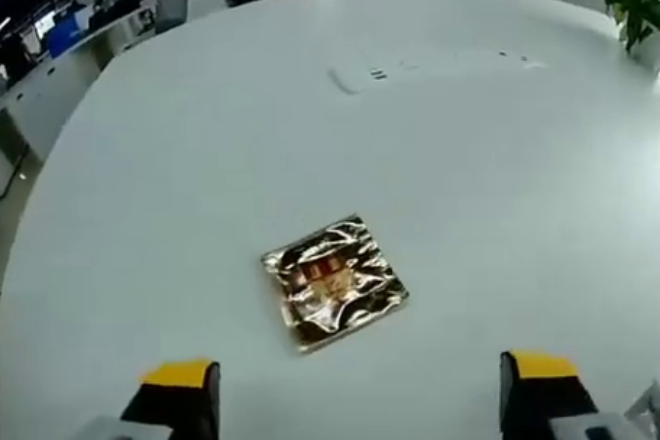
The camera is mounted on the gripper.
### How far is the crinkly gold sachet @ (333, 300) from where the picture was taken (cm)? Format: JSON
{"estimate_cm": 15.5}

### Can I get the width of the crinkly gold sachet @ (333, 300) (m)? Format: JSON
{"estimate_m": 0.061}

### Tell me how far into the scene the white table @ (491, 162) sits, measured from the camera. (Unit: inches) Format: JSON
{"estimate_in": 8.4}

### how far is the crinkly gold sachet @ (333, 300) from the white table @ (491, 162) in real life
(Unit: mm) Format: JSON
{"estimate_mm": 154}

